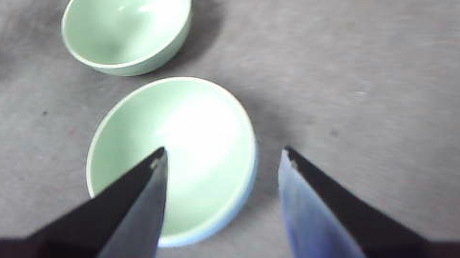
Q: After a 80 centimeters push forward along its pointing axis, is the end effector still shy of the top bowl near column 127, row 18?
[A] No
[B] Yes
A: A
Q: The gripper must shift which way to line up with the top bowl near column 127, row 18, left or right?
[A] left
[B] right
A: A
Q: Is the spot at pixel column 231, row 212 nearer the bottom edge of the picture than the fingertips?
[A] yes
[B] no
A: A
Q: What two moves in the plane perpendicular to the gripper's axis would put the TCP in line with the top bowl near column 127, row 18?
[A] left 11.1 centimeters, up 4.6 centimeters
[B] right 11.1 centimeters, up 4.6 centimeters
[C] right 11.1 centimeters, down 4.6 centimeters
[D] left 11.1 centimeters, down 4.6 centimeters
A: D
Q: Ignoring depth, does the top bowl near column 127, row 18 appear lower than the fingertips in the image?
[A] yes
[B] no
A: B
